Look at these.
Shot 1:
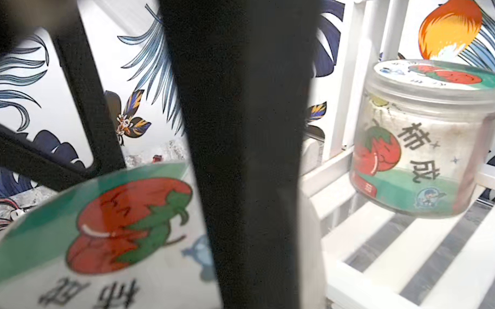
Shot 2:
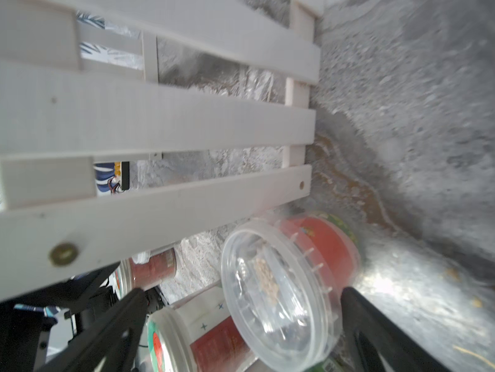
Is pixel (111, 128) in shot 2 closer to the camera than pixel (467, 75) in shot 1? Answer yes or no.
yes
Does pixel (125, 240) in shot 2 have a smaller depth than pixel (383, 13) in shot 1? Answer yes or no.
yes
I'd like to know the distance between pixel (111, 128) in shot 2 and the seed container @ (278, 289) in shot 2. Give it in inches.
3.7 in
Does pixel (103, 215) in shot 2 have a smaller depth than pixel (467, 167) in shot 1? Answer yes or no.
yes
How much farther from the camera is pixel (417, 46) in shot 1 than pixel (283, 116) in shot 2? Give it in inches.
19.5 in
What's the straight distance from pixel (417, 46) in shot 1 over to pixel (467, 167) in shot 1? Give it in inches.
15.2 in
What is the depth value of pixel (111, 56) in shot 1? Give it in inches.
23.3 in
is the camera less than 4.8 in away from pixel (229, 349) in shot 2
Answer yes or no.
no
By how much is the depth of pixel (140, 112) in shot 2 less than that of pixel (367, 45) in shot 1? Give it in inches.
9.1 in
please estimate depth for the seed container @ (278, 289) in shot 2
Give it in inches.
4.1 in
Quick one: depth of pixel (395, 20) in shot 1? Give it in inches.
13.0 in
